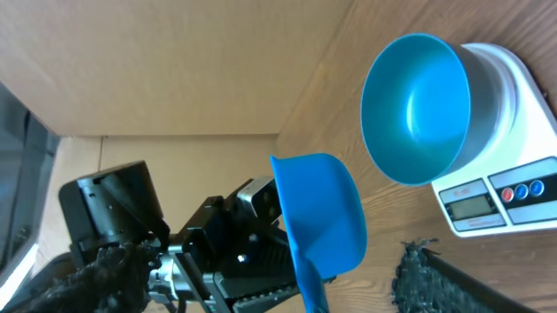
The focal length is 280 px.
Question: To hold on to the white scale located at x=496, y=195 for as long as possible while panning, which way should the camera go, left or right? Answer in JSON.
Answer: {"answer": "right"}

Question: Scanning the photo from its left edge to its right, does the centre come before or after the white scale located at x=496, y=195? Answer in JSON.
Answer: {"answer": "before"}

